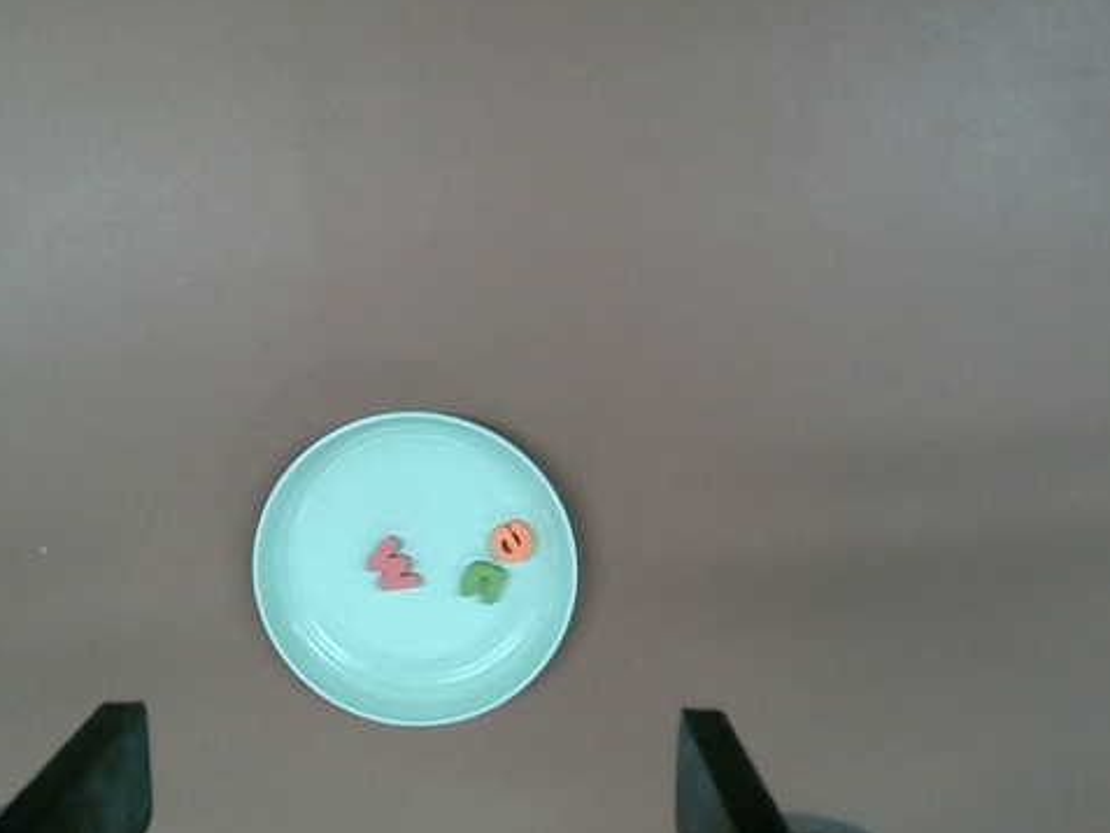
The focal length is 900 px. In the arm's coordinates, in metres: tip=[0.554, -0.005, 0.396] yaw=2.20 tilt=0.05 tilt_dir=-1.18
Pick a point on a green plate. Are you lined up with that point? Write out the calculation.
Green plate: pixel (357, 652)
Where the gripper would land: (486, 436)
Offset right in the image ≈ -0.086 m
Offset up in the image ≈ -0.142 m
Image right, in the arm's axes = (cos(yaw), sin(yaw)) = (cos(2.20), sin(2.20)) = (-0.589, 0.808)
Image up, in the arm's axes = (-sin(yaw), cos(yaw)) = (-0.808, -0.589)
Move = offset right × image right + offset up × image up = -0.086 × (-0.589, 0.808) + (-0.142) × (-0.808, -0.589) = (0.165, 0.014) m
Goal = tip + move = (0.554, -0.005) + (0.165, 0.014) = (0.719, 0.009) m
Length of the move = √(0.165² + 0.014²) = 0.166 m
Lined up (within 0.02 m)? 0.166 ≥ 0.02, so no
